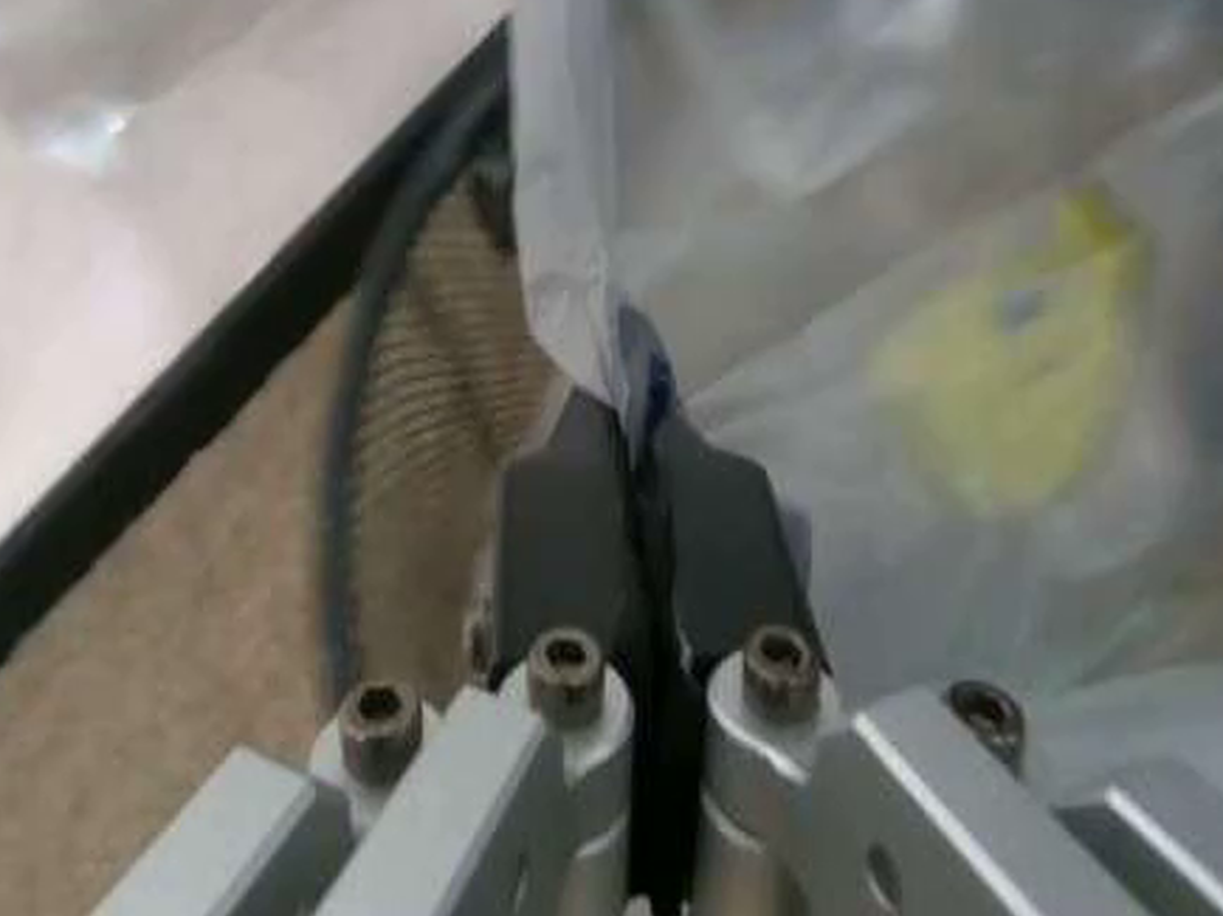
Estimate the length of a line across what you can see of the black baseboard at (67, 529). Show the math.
Actual span ≈ 4.3 cm
Opposite edges: (40, 503), (97, 558)
Span in the image = √((97 - 40)² + (558 - 503)²) = 79 px
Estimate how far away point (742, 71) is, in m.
0.184
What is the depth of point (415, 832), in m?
0.069
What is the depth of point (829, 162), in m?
0.184
